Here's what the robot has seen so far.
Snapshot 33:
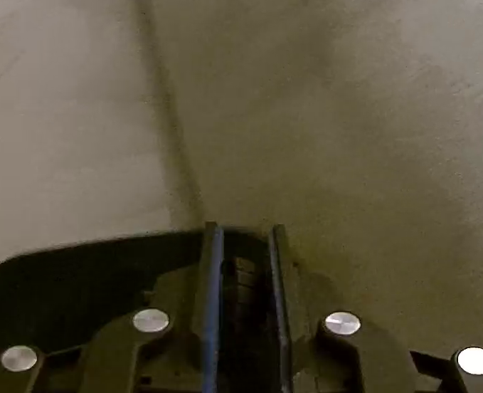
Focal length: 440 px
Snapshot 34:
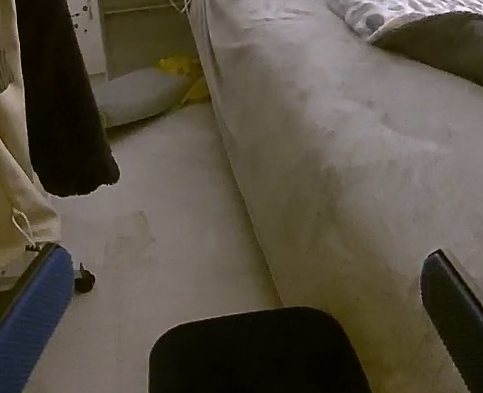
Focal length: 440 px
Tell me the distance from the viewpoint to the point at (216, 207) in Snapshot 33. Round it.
In camera coordinates, the point at (216, 207) in Snapshot 33 has a depth of 16in.
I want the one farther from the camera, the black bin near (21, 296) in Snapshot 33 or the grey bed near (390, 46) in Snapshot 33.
Ranking the black bin near (21, 296) in Snapshot 33 and the grey bed near (390, 46) in Snapshot 33 by depth, the farther comes out as the black bin.
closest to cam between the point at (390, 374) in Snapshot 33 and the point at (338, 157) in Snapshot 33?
For the point at (390, 374) in Snapshot 33 versus the point at (338, 157) in Snapshot 33, closer to the camera is the point at (390, 374) in Snapshot 33.
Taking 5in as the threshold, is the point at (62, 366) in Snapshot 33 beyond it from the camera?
No.
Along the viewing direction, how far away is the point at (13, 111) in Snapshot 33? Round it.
The distance from the camera to the point at (13, 111) in Snapshot 33 is 24in.
